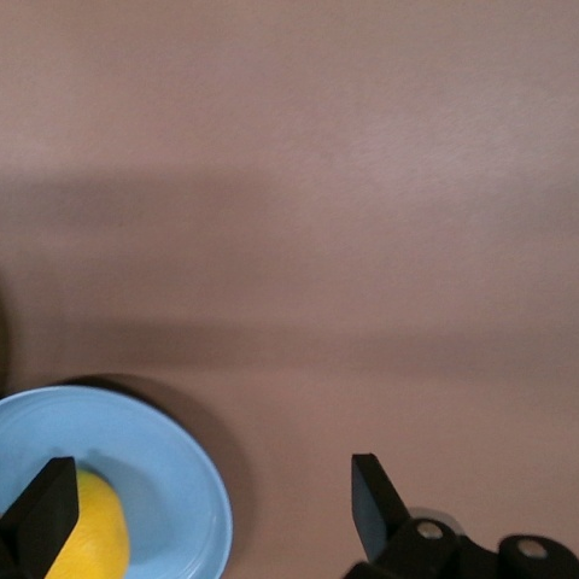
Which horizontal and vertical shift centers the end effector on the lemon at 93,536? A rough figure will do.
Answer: Left 80 mm and down 100 mm
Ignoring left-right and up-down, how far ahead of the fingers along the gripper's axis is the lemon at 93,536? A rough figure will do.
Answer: Approx. 105 mm
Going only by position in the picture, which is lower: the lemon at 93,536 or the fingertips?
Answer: The lemon at 93,536
